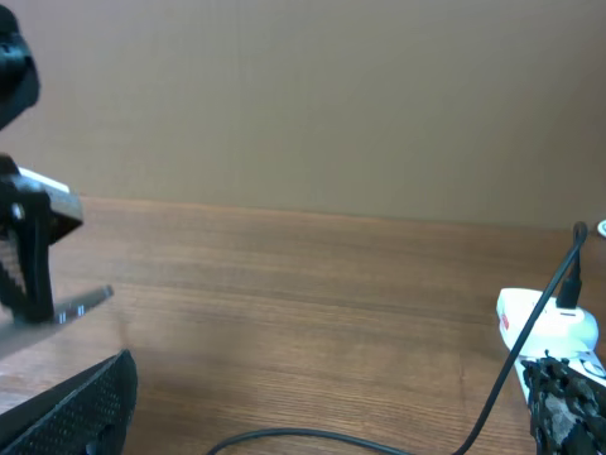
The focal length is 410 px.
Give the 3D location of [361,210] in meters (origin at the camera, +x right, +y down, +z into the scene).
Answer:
(0.094, -0.027, 0.640)

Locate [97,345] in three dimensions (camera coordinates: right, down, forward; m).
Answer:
(-0.183, 0.106, 0.380)

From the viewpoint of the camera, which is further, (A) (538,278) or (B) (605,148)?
(B) (605,148)

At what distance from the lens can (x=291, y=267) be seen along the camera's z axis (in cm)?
50.0

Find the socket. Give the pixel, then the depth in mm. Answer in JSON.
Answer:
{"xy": [546, 321], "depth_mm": 314}

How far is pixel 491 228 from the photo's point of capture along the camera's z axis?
59.7 cm

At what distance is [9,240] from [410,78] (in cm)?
48.3

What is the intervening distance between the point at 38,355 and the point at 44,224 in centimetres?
18.4

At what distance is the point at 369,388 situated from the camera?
32.7 centimetres

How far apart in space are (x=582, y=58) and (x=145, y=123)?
2.033 feet

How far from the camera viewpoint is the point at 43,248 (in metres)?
0.245

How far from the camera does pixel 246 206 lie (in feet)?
2.215

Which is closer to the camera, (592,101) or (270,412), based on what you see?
(270,412)

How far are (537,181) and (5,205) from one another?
1.990ft

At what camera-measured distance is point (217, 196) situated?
2.222 ft

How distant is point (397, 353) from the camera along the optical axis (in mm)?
364

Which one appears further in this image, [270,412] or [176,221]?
[176,221]

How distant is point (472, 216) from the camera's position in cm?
61.0
